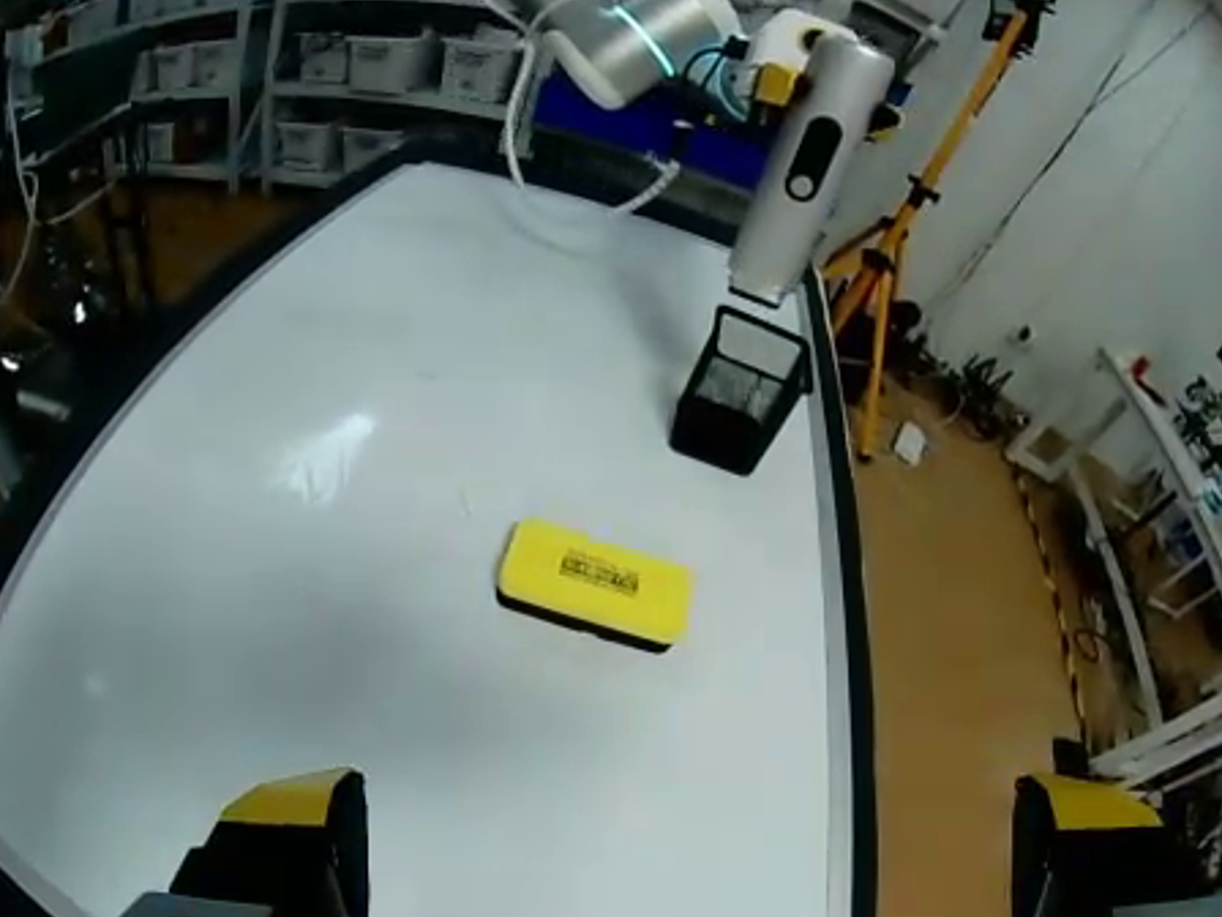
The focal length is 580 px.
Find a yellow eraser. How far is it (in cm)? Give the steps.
Location: (563, 577)
Edge pixels: (506, 557), (685, 616)
Span in pixels = √((685 - 506)² + (616 - 557)²) = 188 px
True span ≈ 11.0 cm
Depth = focal length × true span / span in pixels = 580 × 11.0 / 188 = 33.9 cm
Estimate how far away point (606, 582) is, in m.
0.334
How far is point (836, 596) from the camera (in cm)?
41.9
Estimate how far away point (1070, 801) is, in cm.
7.0
